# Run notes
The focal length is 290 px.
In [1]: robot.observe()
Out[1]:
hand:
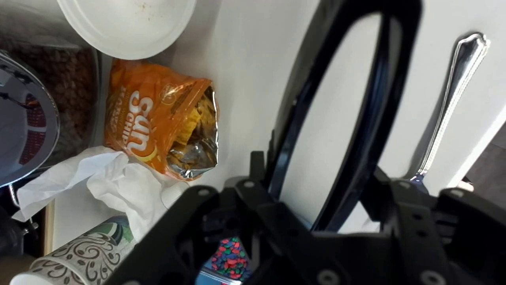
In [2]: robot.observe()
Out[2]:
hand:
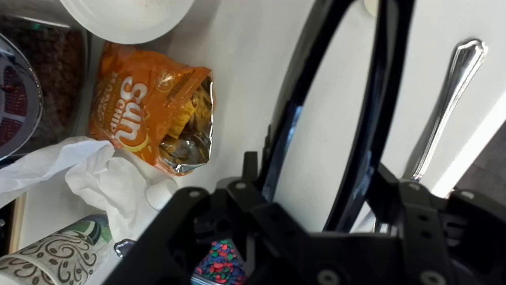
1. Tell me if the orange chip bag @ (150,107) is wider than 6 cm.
yes
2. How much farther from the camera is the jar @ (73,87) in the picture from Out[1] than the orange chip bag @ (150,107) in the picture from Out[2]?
4.3 cm
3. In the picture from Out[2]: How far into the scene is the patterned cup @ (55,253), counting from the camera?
30.3 cm
